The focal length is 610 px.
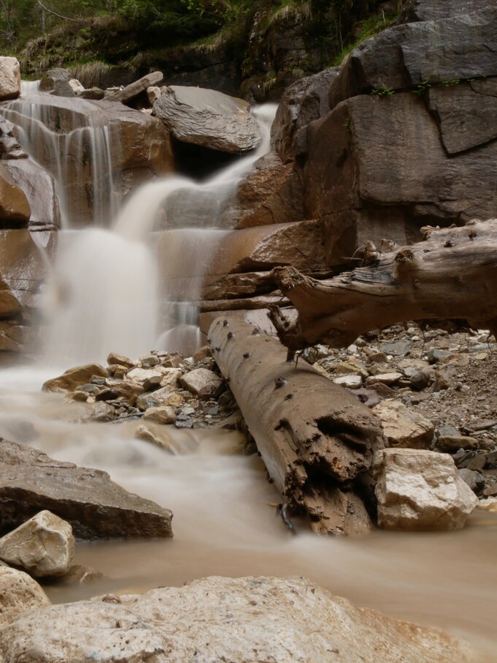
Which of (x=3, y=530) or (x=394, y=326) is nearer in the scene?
(x=3, y=530)

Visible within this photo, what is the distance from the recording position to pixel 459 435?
3.69 metres

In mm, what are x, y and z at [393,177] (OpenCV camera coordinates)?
(1739, -1849, 7277)

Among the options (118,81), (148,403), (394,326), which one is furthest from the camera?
(118,81)

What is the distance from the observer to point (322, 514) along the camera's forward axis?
8.54ft

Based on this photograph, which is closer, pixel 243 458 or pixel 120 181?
pixel 243 458

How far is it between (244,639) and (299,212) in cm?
851

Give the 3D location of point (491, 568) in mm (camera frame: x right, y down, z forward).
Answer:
(872, 849, 2177)

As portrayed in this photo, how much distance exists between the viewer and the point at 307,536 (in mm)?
2553

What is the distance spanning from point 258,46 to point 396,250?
14.5 meters

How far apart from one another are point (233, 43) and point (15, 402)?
14974mm

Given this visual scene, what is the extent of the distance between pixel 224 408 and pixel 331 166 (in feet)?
13.9

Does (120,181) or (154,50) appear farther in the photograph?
(154,50)

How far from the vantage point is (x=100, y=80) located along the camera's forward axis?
1879 cm

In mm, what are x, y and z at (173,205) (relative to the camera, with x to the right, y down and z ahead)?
(-1298, -2183, 10545)

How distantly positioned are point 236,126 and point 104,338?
6.59m

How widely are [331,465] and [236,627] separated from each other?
53.8 inches

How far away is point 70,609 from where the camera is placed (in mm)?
1300

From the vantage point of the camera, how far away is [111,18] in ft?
65.7

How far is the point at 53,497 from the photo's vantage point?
99.5 inches

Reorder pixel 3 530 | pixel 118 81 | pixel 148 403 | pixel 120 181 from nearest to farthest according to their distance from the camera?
pixel 3 530
pixel 148 403
pixel 120 181
pixel 118 81

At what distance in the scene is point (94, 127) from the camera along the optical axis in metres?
11.8

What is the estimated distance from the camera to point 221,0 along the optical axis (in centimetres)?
1867
